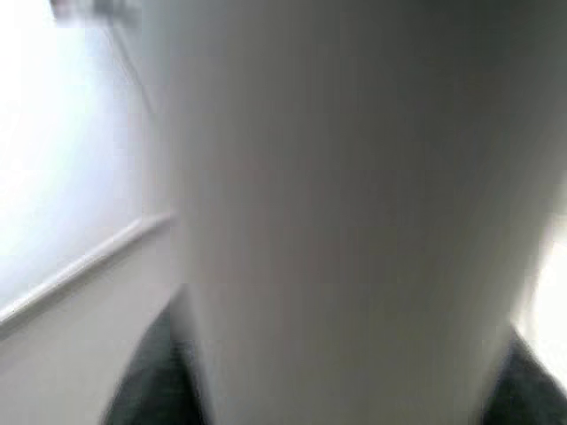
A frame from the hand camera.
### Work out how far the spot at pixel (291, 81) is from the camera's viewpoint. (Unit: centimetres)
roughly 7.2 centimetres

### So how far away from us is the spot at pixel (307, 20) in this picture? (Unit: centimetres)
roughly 7.3 centimetres

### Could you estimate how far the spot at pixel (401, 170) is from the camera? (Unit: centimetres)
roughly 6.6 centimetres

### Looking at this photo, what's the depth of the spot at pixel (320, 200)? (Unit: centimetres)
roughly 6.2 centimetres

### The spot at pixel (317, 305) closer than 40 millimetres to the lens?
no

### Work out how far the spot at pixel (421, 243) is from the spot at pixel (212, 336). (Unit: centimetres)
roughly 4.7 centimetres

